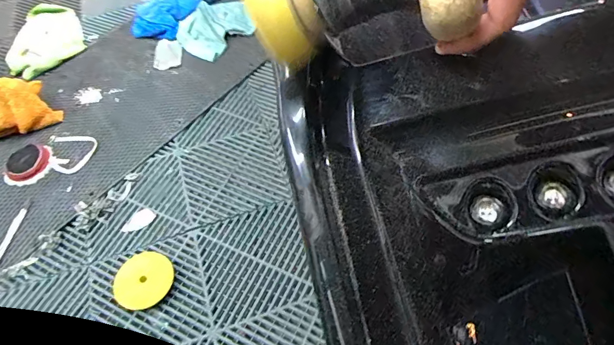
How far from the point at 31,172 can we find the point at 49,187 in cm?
5.3

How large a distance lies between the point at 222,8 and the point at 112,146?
470 mm

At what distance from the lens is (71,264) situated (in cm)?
74.7

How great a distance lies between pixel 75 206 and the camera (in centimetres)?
79.7

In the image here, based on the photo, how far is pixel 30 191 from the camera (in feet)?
2.675

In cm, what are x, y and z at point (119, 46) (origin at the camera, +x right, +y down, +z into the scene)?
(-49.5, -33.2, 105.7)

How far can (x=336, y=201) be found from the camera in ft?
1.005

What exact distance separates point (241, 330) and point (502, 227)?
490 mm

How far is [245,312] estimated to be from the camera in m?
0.675

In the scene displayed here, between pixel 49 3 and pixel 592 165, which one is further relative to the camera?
pixel 49 3

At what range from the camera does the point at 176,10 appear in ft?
3.531

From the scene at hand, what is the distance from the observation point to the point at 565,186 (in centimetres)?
29.5

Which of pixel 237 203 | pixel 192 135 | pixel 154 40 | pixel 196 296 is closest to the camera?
pixel 196 296

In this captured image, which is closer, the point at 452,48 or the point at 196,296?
the point at 452,48

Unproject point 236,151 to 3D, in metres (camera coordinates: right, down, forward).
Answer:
(-0.152, -0.044, 0.864)

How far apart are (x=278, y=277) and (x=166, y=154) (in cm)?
37.5

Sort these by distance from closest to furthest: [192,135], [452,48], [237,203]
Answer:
[452,48] < [237,203] < [192,135]

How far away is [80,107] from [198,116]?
28.8 cm

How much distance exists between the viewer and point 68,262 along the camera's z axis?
74.8 cm

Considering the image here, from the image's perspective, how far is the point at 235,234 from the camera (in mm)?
757

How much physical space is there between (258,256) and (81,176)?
1.367ft

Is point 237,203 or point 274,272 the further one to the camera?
point 237,203

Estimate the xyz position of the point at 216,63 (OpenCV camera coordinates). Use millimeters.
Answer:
(-227, -273, 1003)
